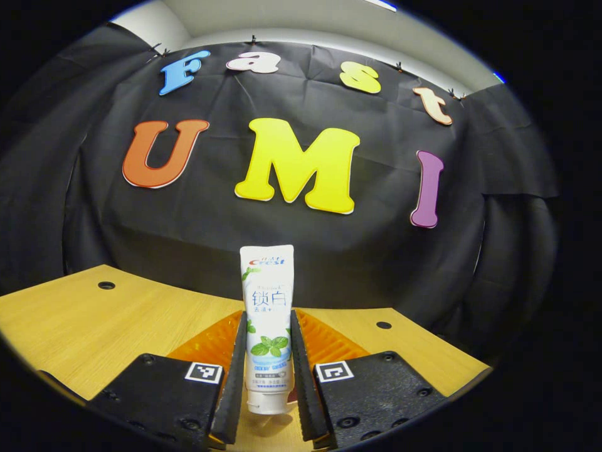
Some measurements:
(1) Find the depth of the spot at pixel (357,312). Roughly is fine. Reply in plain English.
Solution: The depth is 22in.
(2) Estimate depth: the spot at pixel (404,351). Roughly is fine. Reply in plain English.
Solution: Maybe 13in.
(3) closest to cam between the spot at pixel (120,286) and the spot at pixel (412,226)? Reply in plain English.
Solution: I'd say the spot at pixel (120,286).
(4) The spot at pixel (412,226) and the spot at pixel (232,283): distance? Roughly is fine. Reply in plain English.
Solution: Close to 24in.
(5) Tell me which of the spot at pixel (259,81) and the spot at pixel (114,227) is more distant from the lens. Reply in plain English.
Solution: That would be the spot at pixel (259,81).
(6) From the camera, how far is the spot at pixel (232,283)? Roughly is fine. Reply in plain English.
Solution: Its depth is about 20in.
